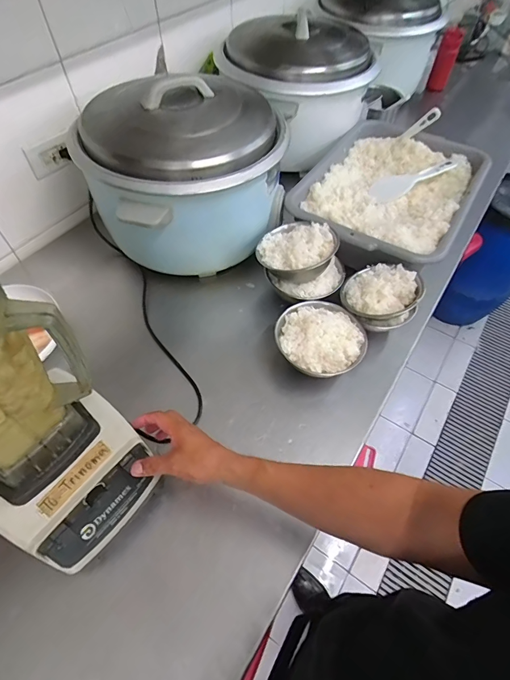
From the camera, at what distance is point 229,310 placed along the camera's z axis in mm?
842

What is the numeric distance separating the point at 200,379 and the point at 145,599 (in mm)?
360

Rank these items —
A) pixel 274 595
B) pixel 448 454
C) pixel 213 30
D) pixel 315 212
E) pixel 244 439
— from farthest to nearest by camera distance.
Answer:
pixel 448 454 → pixel 213 30 → pixel 315 212 → pixel 244 439 → pixel 274 595

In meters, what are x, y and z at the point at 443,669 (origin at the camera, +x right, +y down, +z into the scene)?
(0.155, 0.271, 0.304)

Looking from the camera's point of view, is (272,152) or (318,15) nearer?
(272,152)

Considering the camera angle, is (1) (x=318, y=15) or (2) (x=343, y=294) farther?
(1) (x=318, y=15)

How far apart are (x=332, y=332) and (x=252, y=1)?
1114mm

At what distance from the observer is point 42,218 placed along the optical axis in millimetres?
897

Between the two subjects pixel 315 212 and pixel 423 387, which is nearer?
pixel 315 212

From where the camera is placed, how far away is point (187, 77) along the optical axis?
2.360ft

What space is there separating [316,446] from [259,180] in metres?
0.534

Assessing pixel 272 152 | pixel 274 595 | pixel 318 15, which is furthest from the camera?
pixel 318 15

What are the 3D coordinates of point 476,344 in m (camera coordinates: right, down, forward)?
(1.043, 0.023, 1.737)

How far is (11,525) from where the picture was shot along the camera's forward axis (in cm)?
42.8

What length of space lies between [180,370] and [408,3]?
171.4 centimetres

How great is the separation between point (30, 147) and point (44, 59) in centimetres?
17.3

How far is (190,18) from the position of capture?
3.631ft

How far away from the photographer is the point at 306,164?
1.097 meters

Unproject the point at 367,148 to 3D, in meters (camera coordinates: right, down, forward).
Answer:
(0.327, -0.555, 1.070)

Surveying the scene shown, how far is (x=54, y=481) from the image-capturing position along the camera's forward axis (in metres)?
0.453

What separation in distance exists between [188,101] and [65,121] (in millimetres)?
306

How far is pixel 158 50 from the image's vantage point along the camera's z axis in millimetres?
954

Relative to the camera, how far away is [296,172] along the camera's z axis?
1123 millimetres
